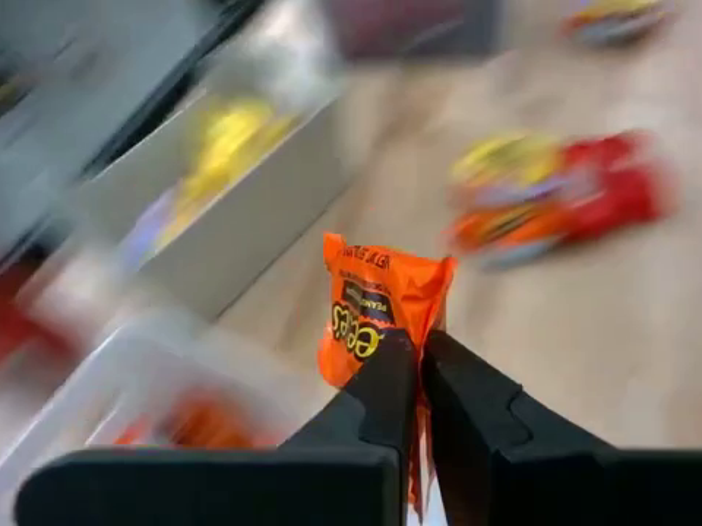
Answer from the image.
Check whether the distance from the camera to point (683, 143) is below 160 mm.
No.

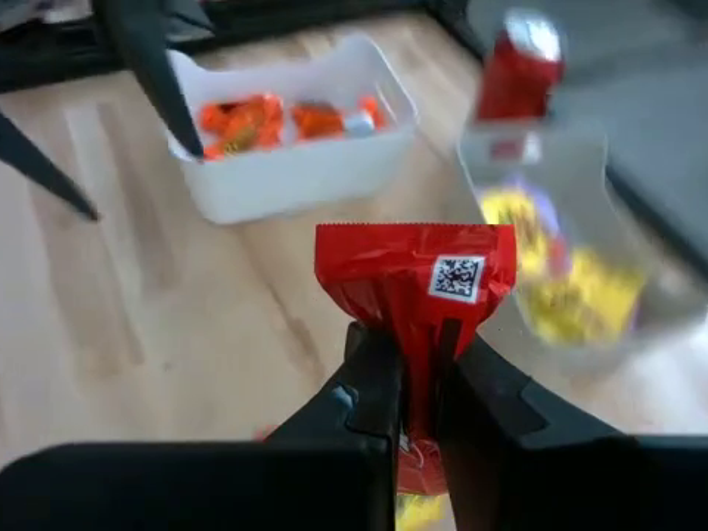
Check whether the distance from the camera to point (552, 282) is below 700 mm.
Yes.

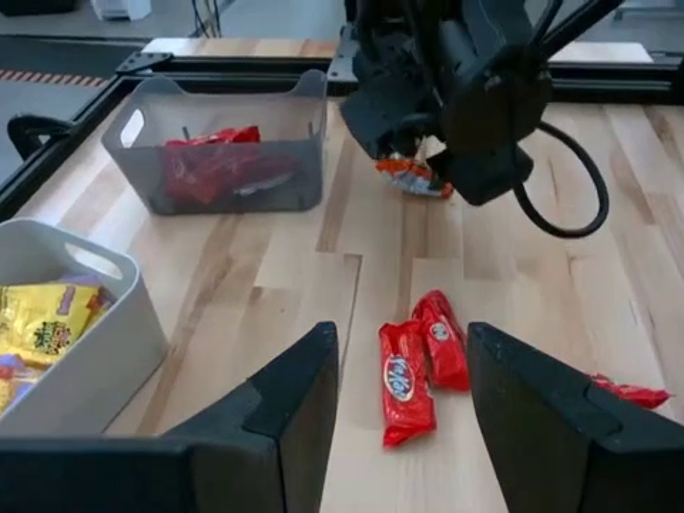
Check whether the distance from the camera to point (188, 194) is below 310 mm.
No.

